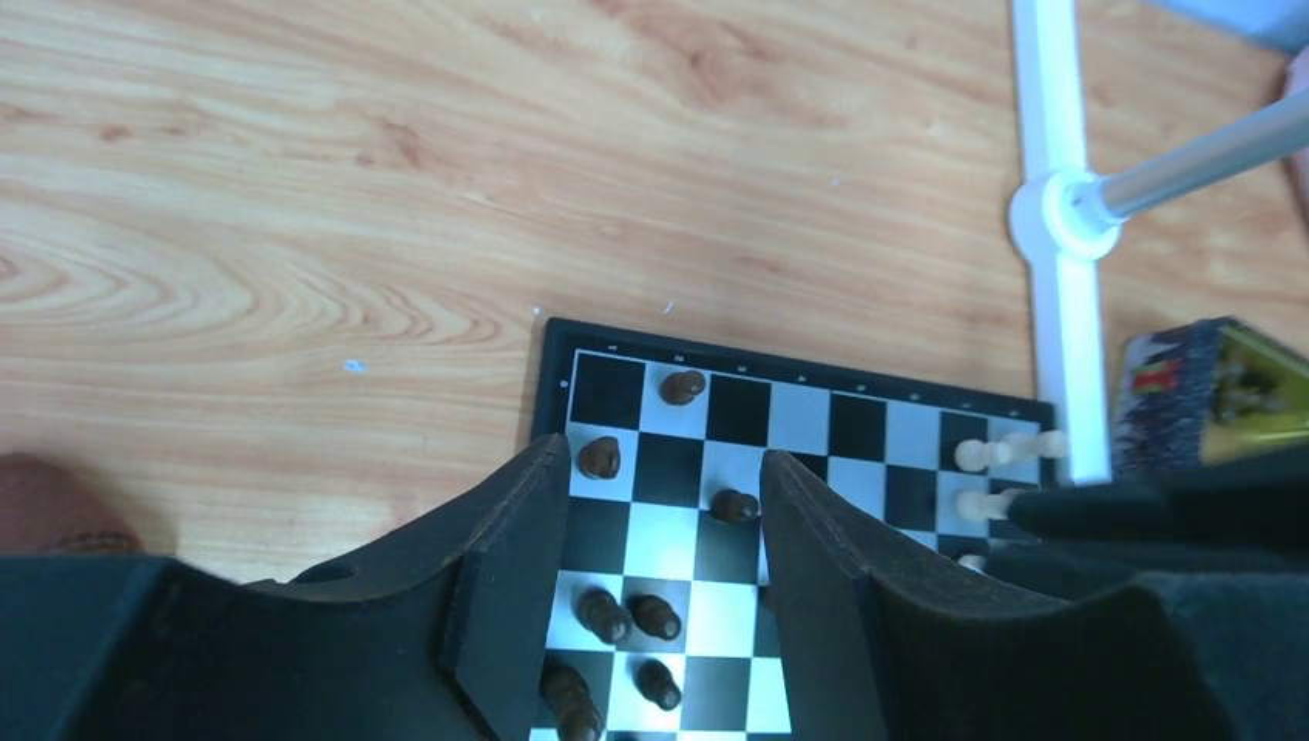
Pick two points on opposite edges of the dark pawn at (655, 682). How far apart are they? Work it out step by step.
Actual size ≈ 2.2 cm
Endpoints: (640, 667), (678, 705)
Size in pixels = √((678 - 640)² + (705 - 667)²) = 54 px
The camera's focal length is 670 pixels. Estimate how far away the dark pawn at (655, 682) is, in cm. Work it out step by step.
Depth = focal length · actual size / size in pixels = 670 · 2.2 / 54 = 27.3 cm
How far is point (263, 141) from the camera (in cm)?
29.0
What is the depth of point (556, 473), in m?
0.135
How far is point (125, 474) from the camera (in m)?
0.257
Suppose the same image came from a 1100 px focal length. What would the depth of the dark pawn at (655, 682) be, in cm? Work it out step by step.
Depth = focal length · actual size / size in pixels = 1100 · 2.2 / 54 = 44.8 cm
